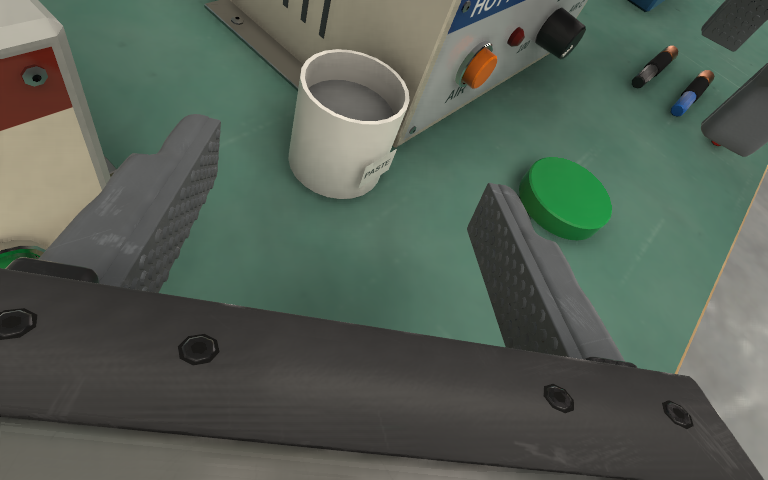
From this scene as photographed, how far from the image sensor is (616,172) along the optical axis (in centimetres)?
32.7

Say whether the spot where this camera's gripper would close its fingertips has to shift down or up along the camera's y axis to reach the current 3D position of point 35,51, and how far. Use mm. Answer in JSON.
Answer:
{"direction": "up", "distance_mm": 25}

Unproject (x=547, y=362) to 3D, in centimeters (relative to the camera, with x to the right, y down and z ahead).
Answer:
(2.6, 1.9, 7.3)

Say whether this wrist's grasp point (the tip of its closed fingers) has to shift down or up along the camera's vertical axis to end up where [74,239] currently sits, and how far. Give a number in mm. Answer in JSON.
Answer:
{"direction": "down", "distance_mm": 20}

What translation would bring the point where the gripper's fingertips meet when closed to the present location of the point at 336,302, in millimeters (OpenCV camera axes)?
(-12, 49, 61)

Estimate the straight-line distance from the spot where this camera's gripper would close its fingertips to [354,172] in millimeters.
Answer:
78

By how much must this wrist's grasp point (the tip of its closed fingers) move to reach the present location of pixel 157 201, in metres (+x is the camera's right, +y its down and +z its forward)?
(-0.039, 0.012, -0.052)

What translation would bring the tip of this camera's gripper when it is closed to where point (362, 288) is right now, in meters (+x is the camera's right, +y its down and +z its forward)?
(-0.001, 0.043, 0.069)

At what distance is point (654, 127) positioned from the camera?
37.6cm

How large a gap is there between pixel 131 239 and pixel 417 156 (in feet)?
0.692

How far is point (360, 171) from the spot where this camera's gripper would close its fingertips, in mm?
79

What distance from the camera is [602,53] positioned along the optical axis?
0.424 m

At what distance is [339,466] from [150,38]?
299mm

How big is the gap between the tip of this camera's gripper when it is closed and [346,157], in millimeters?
70

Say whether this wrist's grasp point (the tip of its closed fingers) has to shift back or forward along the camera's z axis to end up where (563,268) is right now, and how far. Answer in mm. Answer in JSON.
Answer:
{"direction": "back", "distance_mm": 30}

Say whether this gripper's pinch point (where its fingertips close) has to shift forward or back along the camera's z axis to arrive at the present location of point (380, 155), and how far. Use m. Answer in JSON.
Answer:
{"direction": "forward", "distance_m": 0.076}

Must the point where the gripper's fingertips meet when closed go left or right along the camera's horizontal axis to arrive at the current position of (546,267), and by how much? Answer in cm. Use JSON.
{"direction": "right", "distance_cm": 5.1}

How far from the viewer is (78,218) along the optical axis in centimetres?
8.8

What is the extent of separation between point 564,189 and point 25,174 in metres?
0.258

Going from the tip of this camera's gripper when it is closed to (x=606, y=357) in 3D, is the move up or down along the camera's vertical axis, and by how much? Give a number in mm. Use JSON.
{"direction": "down", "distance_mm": 45}
